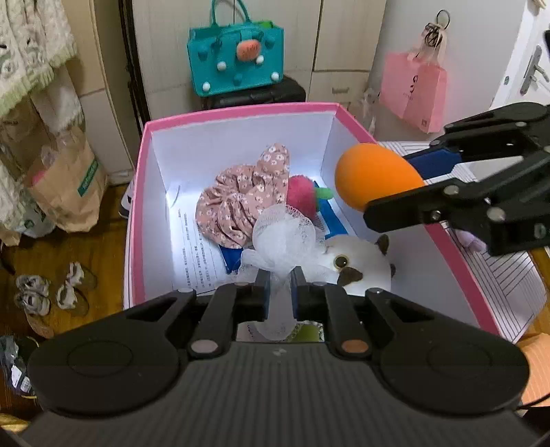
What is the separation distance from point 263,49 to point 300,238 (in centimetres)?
74.0

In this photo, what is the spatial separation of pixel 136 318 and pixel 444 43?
3.637ft

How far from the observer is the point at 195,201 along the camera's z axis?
0.291 meters

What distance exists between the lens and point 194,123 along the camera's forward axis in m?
0.231

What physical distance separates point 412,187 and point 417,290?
11.7cm

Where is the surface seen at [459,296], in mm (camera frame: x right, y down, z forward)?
(133, 62, 146)

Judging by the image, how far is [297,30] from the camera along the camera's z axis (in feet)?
2.739

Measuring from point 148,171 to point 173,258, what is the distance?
0.093 metres

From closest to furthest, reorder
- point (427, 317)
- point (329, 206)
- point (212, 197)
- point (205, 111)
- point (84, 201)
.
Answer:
point (427, 317)
point (205, 111)
point (212, 197)
point (329, 206)
point (84, 201)

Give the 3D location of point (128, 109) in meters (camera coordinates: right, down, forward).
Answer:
(-0.701, -0.482, 0.991)

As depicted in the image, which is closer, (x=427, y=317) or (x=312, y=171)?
(x=427, y=317)

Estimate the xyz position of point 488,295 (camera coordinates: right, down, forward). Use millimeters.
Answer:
(281, 111, 241)

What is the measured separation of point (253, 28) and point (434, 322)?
0.784 m

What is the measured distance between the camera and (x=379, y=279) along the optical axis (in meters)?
0.177

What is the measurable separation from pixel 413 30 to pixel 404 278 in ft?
3.665

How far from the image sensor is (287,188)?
22.0cm

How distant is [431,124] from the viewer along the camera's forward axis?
2.636 ft

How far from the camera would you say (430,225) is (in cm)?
17.3

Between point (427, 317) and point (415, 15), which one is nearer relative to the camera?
point (427, 317)

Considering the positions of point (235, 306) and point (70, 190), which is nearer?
point (235, 306)

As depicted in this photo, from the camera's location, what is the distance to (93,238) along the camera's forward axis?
3.188 ft

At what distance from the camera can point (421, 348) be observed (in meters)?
0.053

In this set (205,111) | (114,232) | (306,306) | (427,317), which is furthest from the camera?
(114,232)
